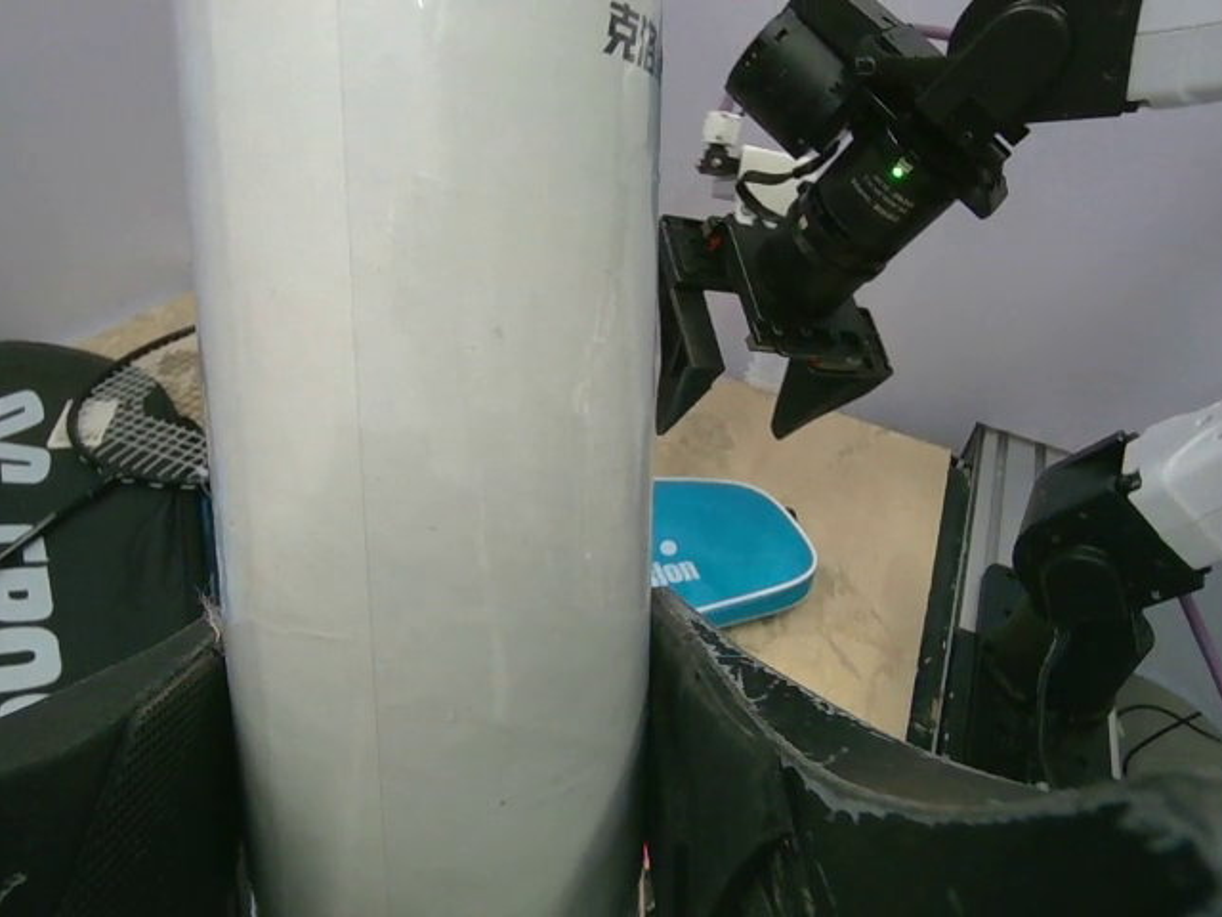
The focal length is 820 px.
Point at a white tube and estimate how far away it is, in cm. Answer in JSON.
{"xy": [421, 132], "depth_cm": 7.8}
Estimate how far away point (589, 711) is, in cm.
9.7
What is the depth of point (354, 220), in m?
0.079
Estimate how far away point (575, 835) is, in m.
0.097
